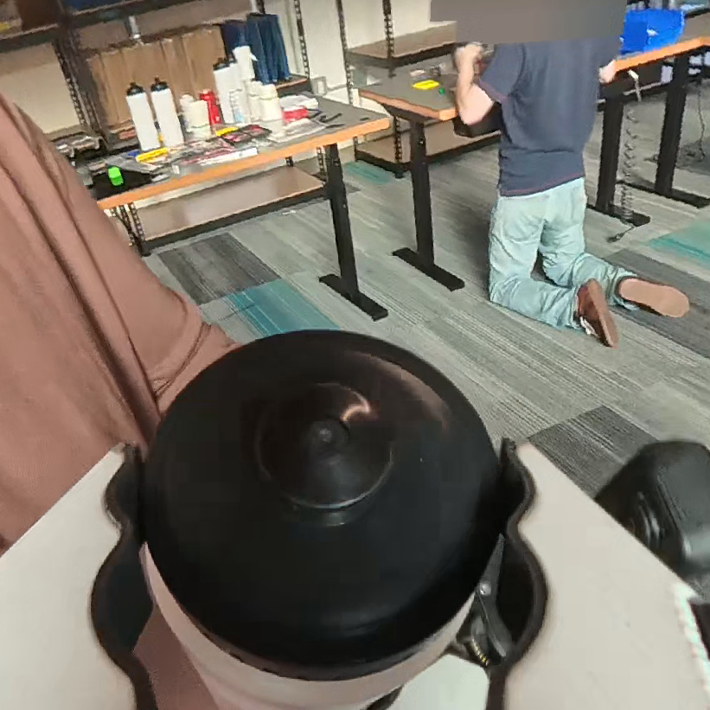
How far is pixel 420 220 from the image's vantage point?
3.455 metres

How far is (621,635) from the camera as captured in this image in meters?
0.082

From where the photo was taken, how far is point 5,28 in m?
3.715

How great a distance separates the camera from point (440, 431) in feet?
0.401

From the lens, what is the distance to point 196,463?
0.115 metres

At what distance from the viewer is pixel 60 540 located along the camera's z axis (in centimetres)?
9.8

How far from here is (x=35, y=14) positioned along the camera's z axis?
393.5 cm

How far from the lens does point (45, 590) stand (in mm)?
87

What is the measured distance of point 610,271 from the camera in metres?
2.978

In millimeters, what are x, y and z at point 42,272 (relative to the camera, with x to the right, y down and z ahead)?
(-173, -38, 397)
